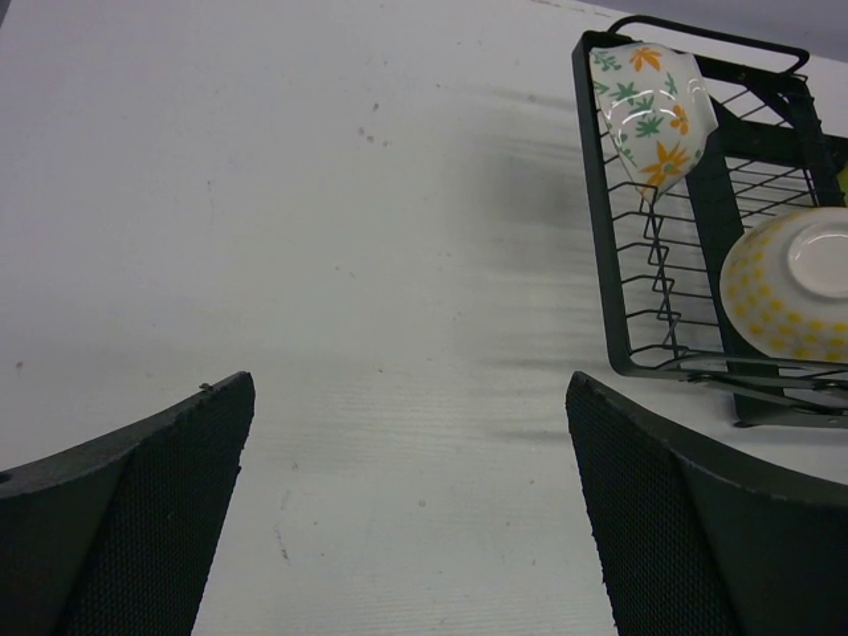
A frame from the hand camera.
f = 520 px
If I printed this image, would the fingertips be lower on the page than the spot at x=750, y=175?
yes
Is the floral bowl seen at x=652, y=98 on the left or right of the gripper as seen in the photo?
right
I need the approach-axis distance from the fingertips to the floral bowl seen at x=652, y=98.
approx. 0.240 meters
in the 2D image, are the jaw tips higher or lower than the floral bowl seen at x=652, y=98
lower
